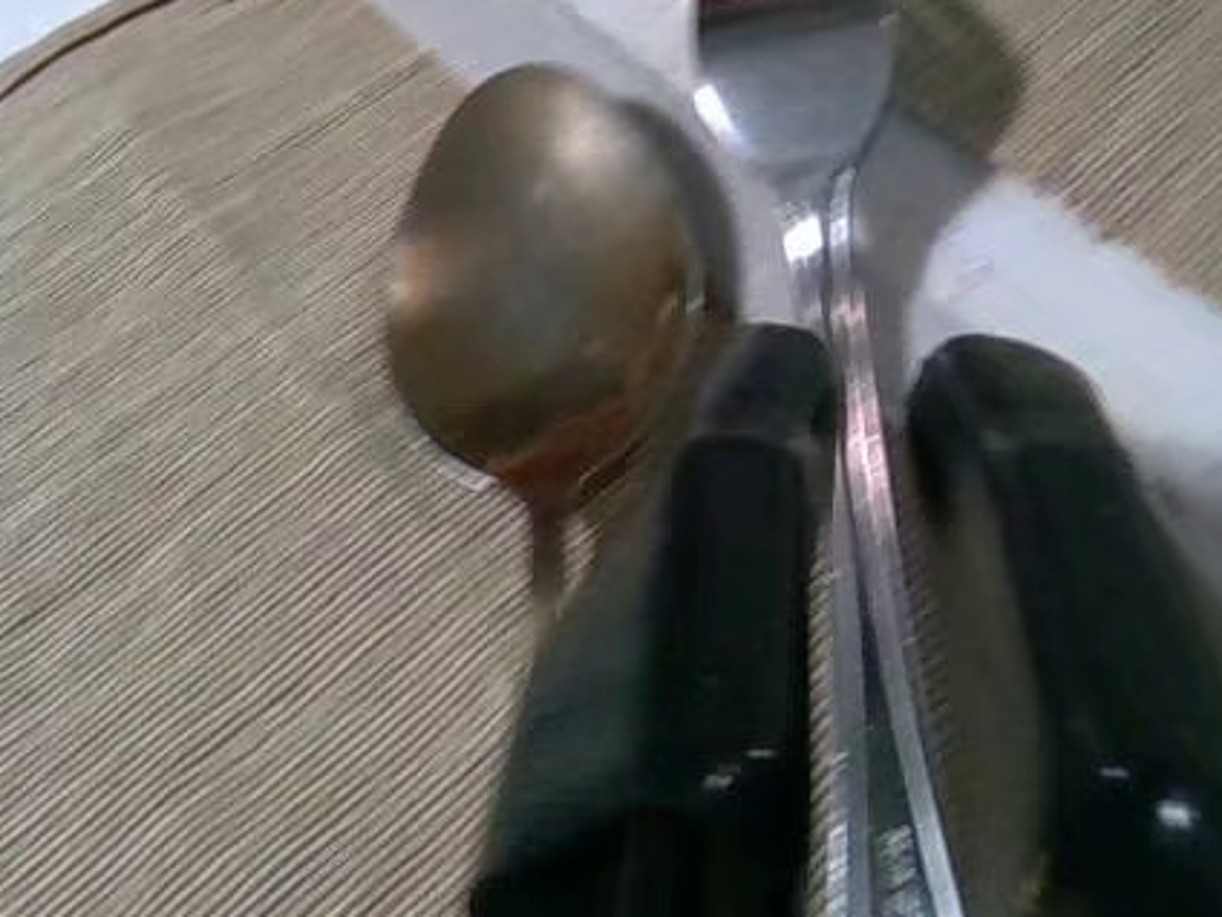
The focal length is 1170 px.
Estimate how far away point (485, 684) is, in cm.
12.8
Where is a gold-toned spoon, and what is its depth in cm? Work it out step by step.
Pixel: (540, 272)
Edge pixels: (447, 448), (640, 120)
Apparent size = √((640 - 447)² + (448 - 120)²) = 381 px
Actual size ≈ 5.3 cm
Distance from the camera = focal length · actual size / apparent size = 1170 · 5.3 / 381 = 16.3 cm
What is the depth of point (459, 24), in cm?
19.7
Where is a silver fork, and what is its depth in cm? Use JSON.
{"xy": [808, 151], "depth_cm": 14.7}
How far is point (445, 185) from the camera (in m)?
0.17
